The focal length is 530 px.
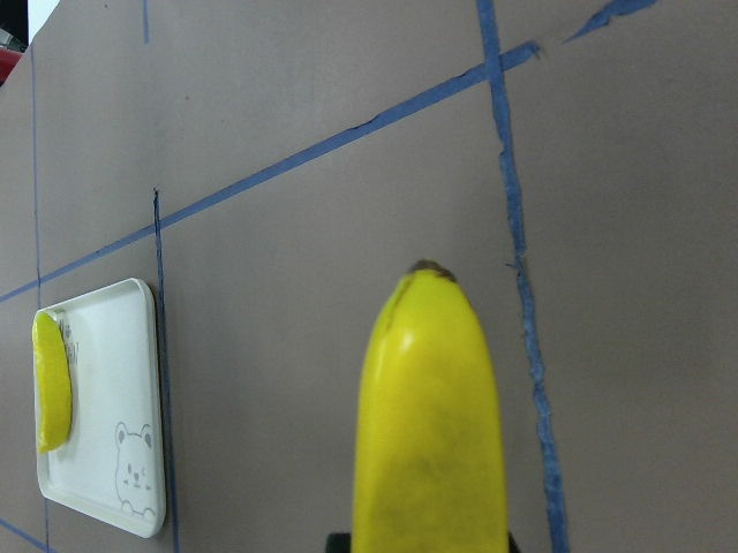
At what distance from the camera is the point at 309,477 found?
0.394m

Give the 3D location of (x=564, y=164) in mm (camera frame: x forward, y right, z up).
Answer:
(267, 97, 55)

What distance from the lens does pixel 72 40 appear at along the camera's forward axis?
2.435 feet

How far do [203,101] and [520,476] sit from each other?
1.374 ft

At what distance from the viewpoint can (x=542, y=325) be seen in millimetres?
274

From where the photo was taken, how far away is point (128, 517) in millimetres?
588

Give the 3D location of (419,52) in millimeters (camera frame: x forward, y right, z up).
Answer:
(329, 30, 138)

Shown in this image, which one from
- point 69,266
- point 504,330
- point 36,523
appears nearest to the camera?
point 504,330

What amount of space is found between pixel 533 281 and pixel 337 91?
7.82 inches

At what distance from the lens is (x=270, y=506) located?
425mm

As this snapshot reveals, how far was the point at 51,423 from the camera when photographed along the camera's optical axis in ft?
2.299

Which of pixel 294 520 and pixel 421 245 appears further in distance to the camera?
pixel 294 520

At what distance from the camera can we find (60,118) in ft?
2.529

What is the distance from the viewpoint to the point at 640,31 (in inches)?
9.59

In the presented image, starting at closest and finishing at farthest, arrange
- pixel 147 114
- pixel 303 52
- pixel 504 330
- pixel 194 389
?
pixel 504 330 → pixel 303 52 → pixel 194 389 → pixel 147 114

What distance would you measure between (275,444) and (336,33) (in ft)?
1.025

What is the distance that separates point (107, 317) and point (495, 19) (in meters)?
0.552

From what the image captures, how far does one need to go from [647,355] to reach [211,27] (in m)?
0.456

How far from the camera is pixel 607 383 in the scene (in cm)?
25.2

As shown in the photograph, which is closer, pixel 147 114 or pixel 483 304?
pixel 483 304

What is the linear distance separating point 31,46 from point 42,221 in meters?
0.300

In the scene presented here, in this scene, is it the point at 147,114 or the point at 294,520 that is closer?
the point at 294,520

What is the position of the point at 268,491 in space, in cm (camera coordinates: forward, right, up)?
(42.7, -8.2, -17.4)
